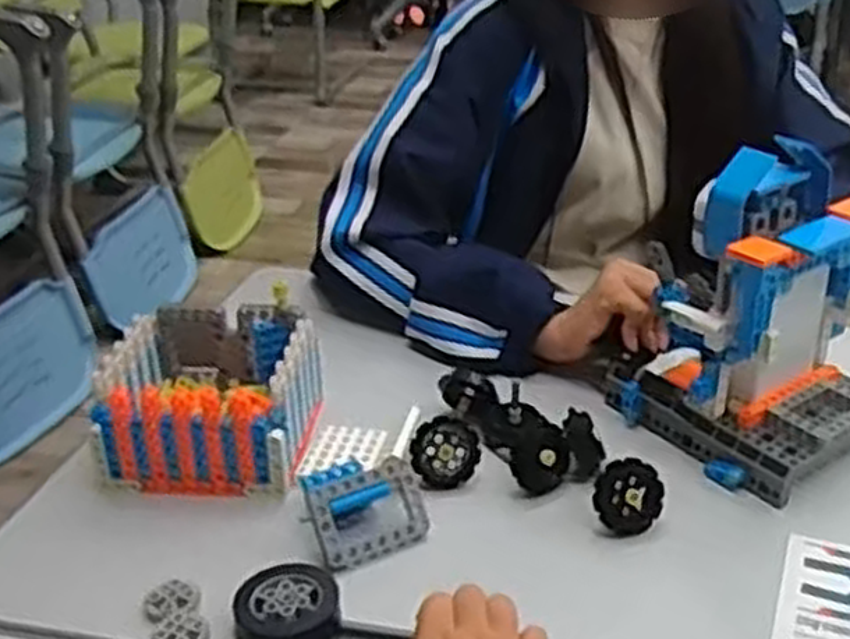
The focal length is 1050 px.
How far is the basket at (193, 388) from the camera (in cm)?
74.9
